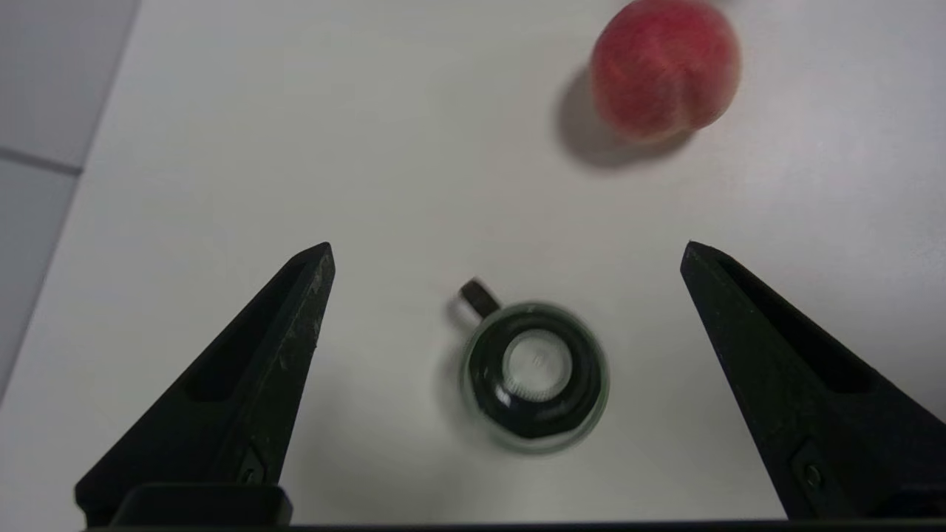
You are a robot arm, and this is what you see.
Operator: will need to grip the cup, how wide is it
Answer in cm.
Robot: 7.3 cm.
